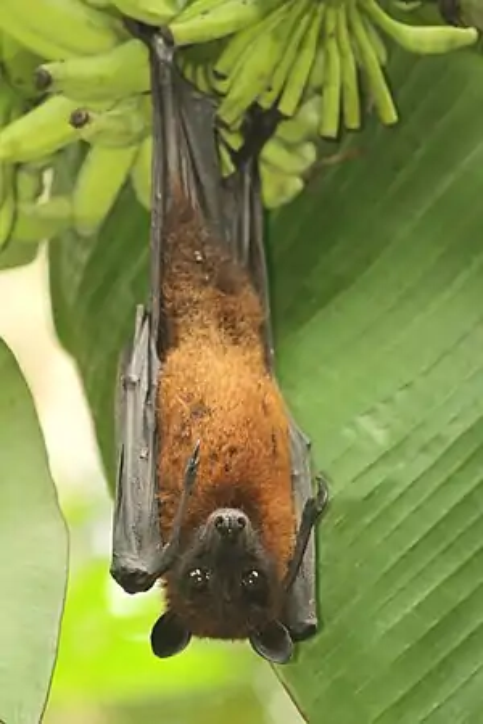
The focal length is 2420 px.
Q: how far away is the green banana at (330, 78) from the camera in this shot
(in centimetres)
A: 130.4 cm
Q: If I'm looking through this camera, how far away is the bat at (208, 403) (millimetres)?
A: 1299 mm
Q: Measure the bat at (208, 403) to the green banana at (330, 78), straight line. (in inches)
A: 7.4 in
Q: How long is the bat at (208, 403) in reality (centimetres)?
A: 32.8 cm
